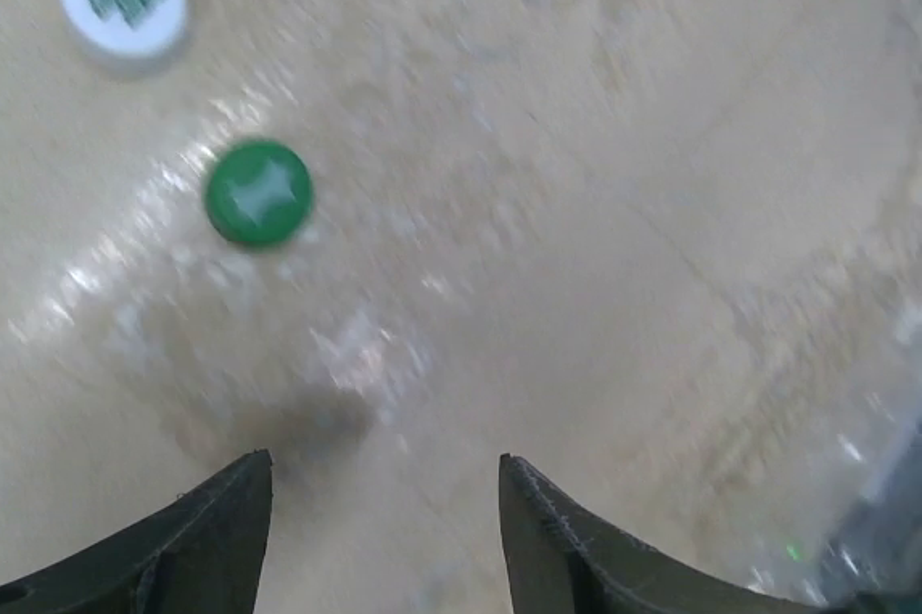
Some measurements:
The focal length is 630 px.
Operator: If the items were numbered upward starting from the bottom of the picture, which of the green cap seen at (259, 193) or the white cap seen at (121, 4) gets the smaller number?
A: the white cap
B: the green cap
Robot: B
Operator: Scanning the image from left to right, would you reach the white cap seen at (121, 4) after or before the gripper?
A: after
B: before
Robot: B
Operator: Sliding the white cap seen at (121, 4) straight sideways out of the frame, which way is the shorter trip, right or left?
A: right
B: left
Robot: B
